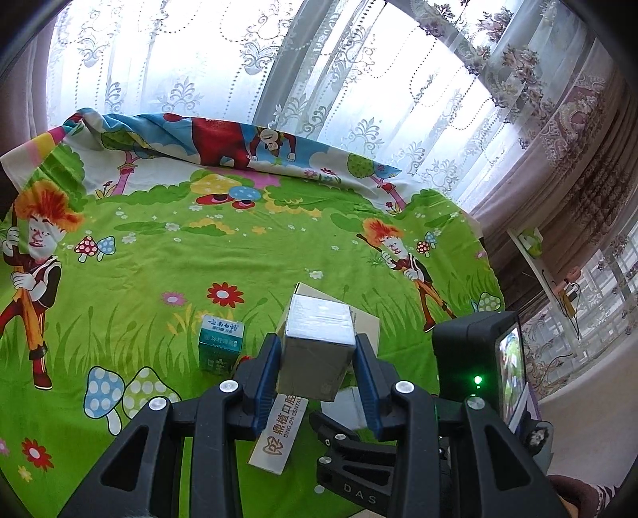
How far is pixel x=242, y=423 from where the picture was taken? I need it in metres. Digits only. 0.065
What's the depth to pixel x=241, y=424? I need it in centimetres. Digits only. 6.5
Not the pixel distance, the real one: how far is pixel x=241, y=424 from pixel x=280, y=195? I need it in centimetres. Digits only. 40.4
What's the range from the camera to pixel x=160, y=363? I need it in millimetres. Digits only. 183
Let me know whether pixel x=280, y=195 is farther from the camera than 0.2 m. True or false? true
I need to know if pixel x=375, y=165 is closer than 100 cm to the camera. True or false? true
